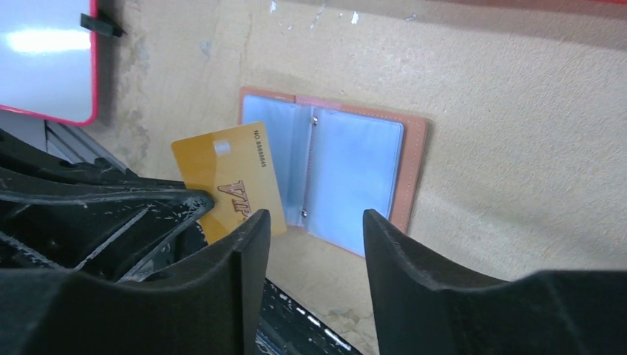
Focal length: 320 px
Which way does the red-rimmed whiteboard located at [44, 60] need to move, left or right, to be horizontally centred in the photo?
Right.
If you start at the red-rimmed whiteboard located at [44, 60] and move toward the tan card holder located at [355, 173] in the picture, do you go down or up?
Down.
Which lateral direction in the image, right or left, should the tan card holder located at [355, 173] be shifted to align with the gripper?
Left.
